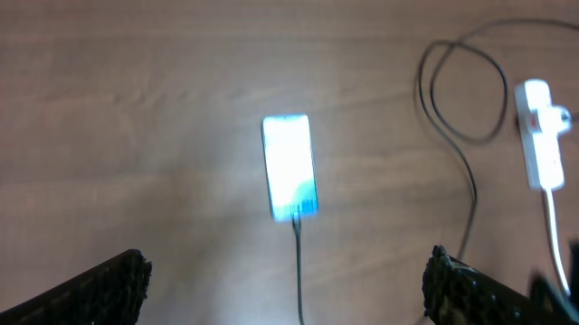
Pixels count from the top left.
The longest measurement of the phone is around 16 centimetres.
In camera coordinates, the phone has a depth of 47 centimetres.
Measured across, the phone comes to 8 centimetres.
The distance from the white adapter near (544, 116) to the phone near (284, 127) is 48 centimetres.
